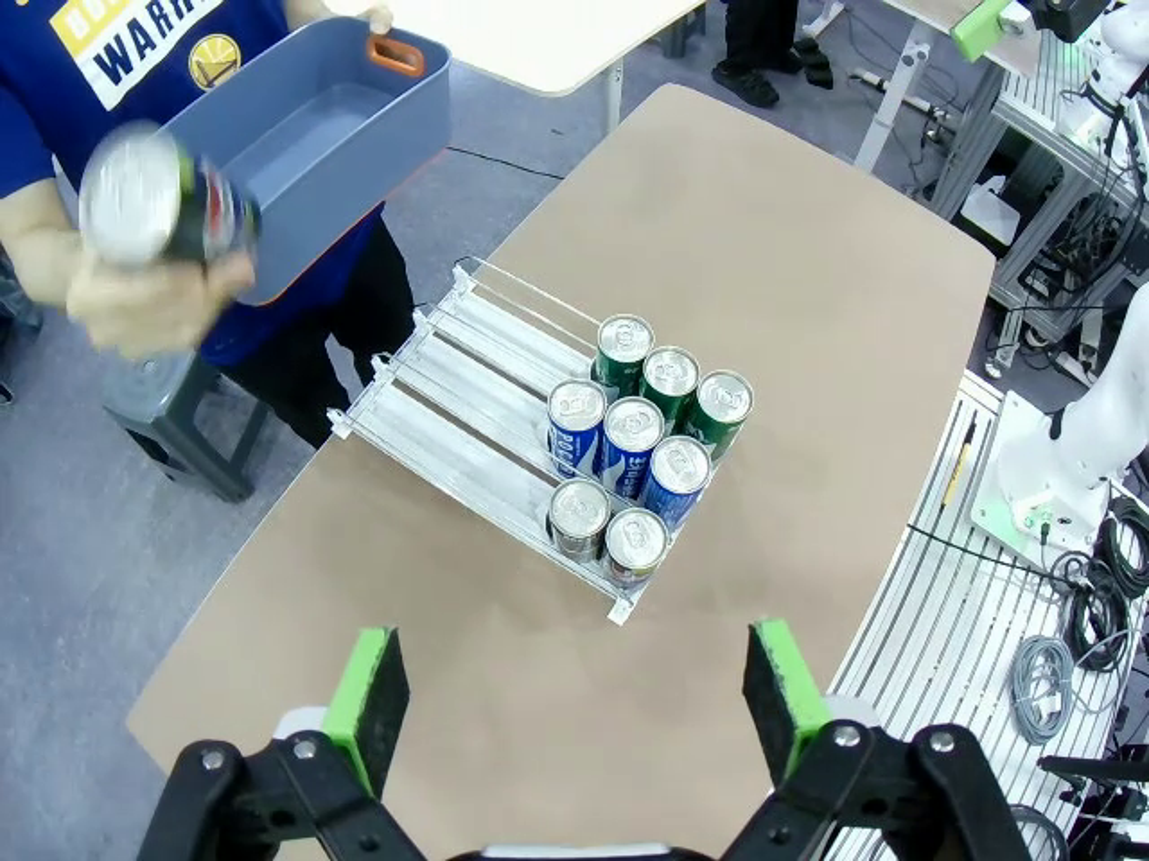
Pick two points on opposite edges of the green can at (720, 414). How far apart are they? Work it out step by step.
Actual span ~ 4.6 cm
Endpoints: (694, 401), (740, 424)
Span in the image = sqrt((740 - 694)**2 + (424 - 401)**2) = 51 px
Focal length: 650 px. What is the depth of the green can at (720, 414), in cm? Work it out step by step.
Distance = focal length * actual span / span in the image = 650 * 4.6 / 51 = 58.6 cm
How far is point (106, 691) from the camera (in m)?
1.326
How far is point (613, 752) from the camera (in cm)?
57.1
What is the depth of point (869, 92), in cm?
233.1
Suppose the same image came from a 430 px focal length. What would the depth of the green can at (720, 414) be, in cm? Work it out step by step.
Distance = focal length * actual span / span in the image = 430 * 4.6 / 51 = 38.8 cm
